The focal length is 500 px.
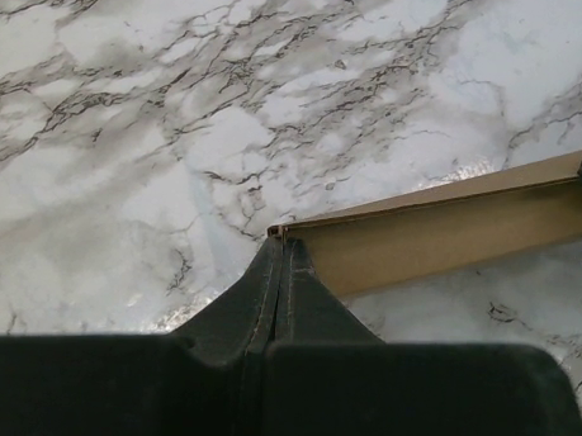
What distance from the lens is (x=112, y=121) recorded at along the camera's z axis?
0.831 ft

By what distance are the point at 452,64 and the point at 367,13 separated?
0.056m

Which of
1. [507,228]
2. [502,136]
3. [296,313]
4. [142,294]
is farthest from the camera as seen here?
[502,136]

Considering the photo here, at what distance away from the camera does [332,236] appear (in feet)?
0.514

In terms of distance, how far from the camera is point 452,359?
0.107 feet

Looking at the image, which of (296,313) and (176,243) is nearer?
(296,313)

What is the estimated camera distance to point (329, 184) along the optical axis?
24.8cm

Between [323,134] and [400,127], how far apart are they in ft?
0.133

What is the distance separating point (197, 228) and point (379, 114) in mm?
111

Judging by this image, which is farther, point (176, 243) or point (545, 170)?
point (176, 243)

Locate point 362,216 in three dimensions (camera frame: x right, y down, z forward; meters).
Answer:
(0.023, -0.001, 0.157)

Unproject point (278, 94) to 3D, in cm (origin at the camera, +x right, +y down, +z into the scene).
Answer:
(-0.7, -6.5, 26.0)

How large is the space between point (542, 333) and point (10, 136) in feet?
0.908

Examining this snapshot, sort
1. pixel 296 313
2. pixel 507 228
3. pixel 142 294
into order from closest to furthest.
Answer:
pixel 296 313 < pixel 507 228 < pixel 142 294

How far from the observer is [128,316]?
0.230 meters

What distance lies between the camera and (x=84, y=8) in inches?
10.62

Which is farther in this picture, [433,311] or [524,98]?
[524,98]

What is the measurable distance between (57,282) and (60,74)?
4.28 inches

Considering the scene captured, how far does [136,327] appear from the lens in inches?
9.03

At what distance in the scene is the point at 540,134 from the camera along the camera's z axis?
25.8 cm

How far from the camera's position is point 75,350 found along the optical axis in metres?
0.034

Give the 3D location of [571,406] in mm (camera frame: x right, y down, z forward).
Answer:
(18, 12, 31)

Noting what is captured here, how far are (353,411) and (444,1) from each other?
29.4 centimetres
